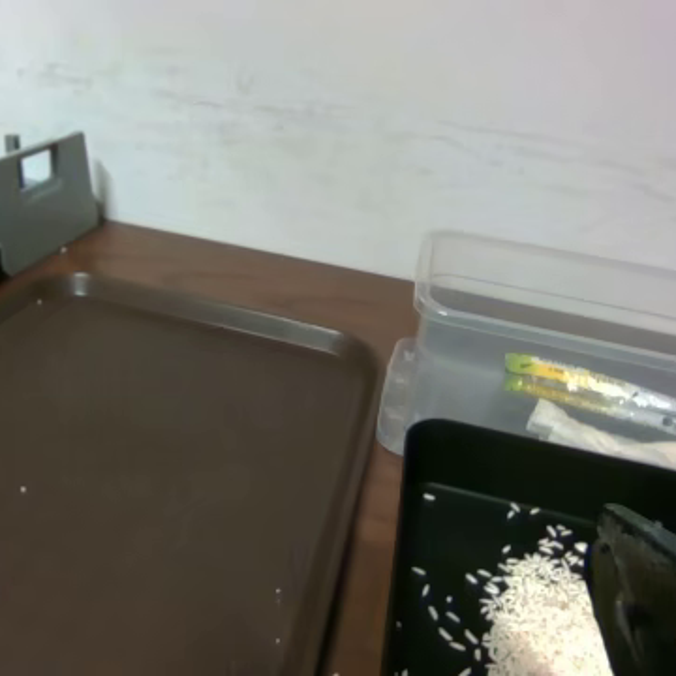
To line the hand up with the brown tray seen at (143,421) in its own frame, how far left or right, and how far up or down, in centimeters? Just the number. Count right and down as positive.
-8.5, 13.5
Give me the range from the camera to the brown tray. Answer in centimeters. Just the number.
38.0
